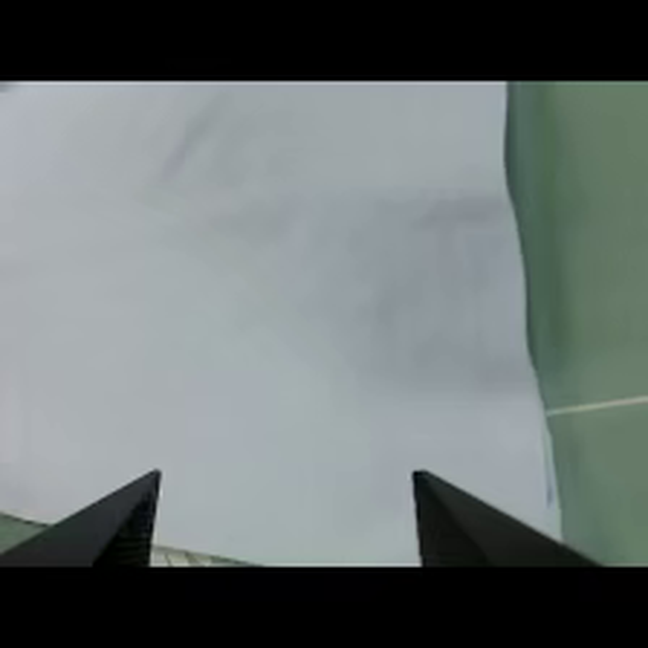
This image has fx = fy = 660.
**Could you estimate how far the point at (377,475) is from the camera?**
The camera is 26.8 centimeters from the point at (377,475).

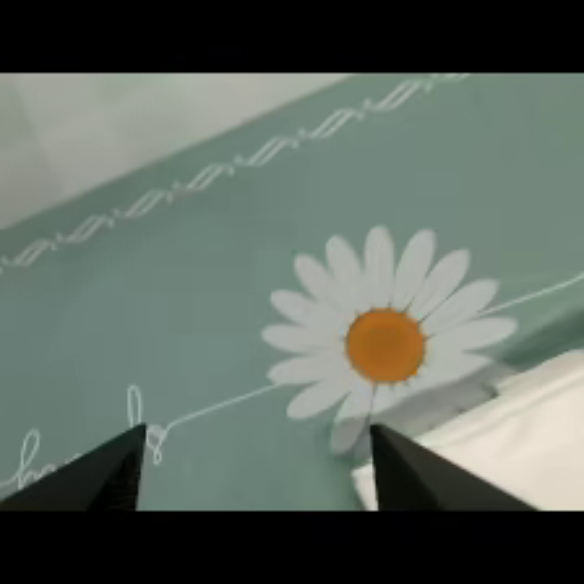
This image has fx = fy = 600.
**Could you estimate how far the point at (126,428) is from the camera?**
The camera is 33.4 centimeters from the point at (126,428).

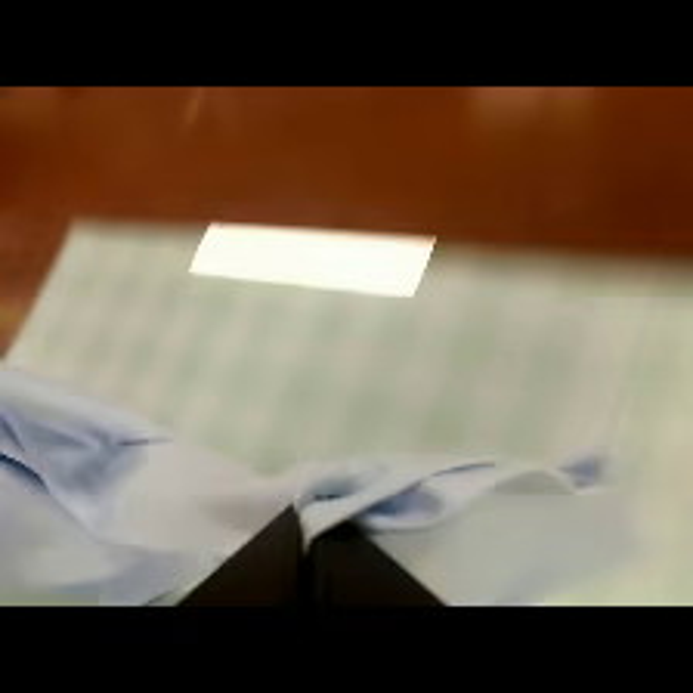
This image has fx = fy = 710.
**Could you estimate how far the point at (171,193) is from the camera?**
The camera is 81.9 centimeters from the point at (171,193).

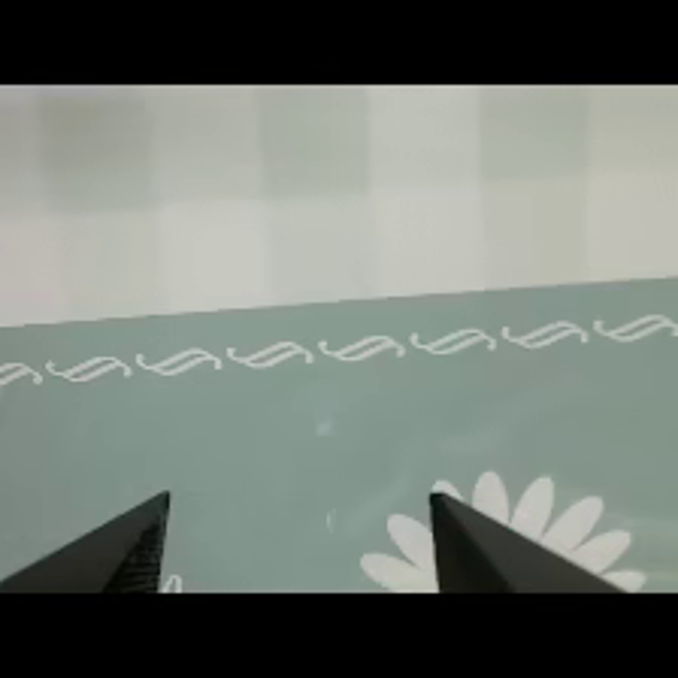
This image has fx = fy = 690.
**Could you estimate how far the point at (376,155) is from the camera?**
The camera is 27.5 centimeters from the point at (376,155).

